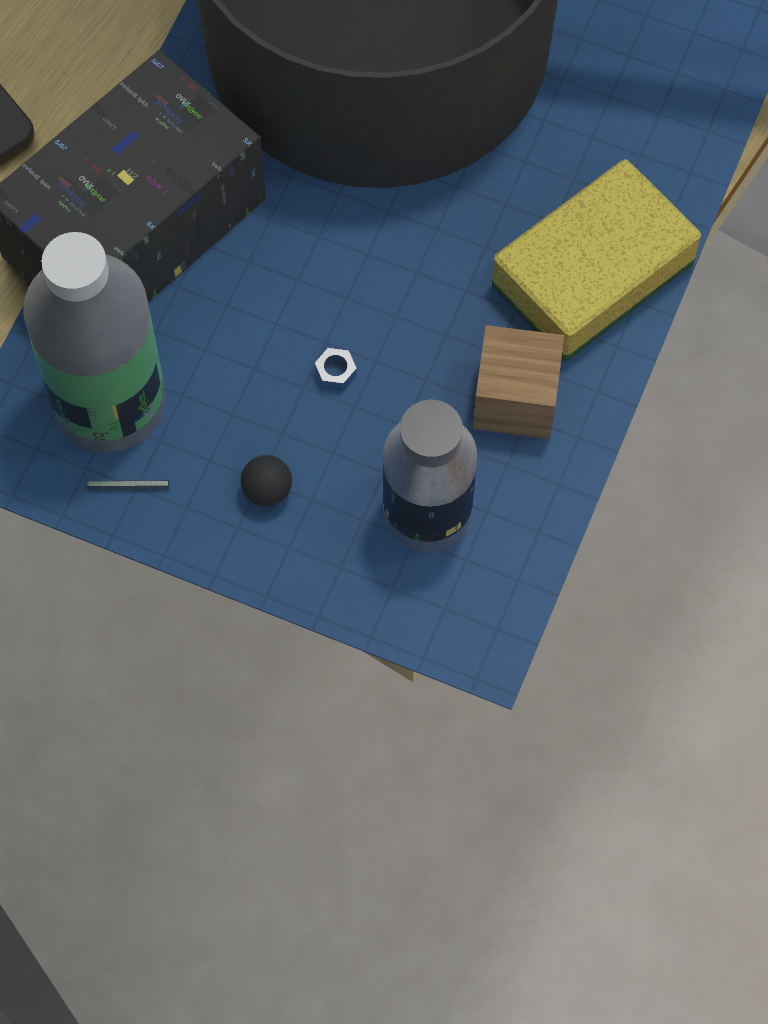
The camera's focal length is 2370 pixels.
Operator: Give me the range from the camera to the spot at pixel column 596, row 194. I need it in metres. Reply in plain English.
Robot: 1.26 m from the camera.
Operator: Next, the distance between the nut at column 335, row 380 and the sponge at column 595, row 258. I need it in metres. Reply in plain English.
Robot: approx 0.15 m
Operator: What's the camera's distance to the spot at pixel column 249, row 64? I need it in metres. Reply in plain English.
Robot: I'd estimate 1.23 m.
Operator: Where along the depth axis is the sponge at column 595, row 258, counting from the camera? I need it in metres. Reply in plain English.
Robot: The sponge at column 595, row 258 sits about 1.25 m away.
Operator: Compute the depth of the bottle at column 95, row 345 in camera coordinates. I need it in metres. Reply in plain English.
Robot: That's 1.14 m.
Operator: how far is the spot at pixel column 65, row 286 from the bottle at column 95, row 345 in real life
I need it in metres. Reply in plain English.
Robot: Somewhere around 0.04 m.
